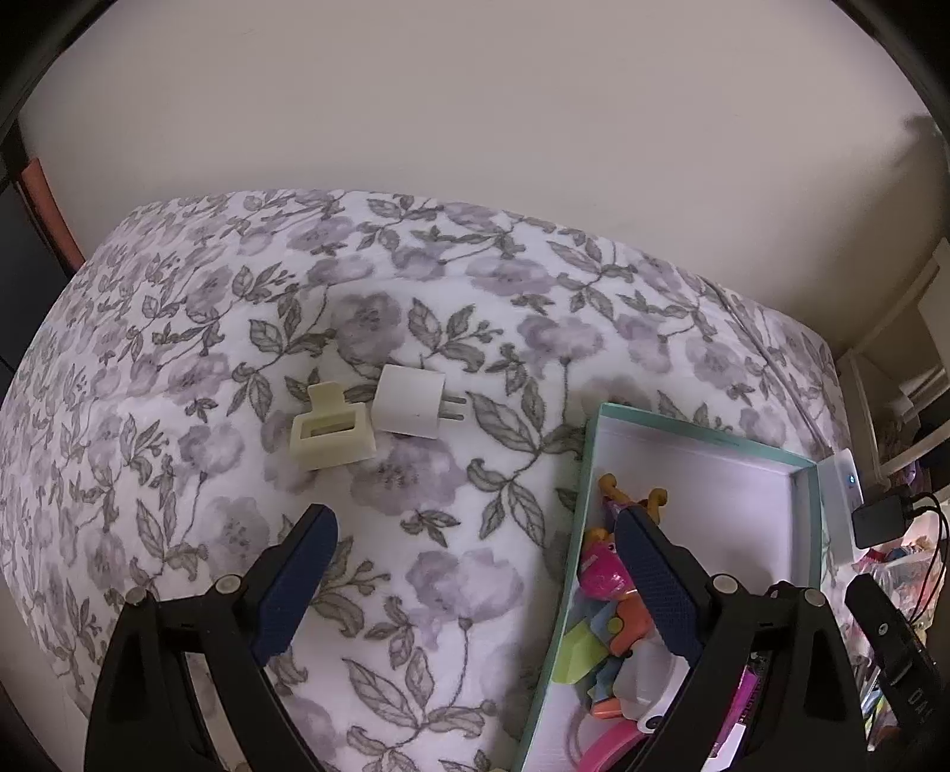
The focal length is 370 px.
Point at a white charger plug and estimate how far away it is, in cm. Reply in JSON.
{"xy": [410, 401], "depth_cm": 22.3}
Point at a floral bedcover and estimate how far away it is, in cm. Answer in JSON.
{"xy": [177, 356], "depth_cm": 26.1}
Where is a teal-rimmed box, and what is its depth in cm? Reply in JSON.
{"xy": [701, 436], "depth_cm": 22.8}
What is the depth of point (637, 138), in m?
0.260
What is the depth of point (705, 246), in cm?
32.9
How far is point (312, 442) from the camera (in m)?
0.203
